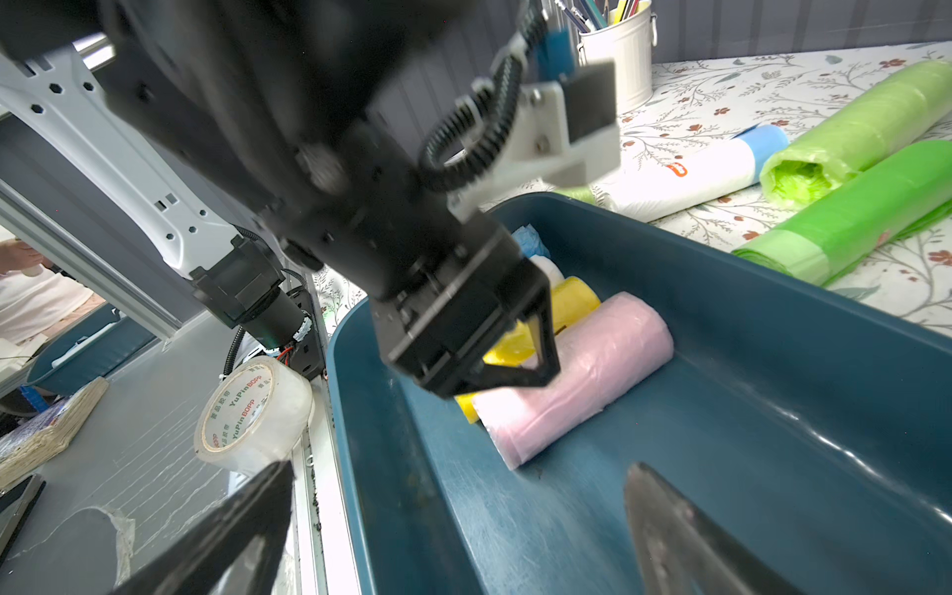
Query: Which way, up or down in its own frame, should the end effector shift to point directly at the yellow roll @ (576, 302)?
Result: down
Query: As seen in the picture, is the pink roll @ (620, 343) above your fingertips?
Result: yes
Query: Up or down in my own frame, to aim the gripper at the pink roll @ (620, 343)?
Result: down
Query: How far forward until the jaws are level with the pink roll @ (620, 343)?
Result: around 109 millimetres
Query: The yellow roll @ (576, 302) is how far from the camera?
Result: around 249 millimetres
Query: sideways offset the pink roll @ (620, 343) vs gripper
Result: right 96 millimetres
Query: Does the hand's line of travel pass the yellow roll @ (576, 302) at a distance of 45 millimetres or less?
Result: no
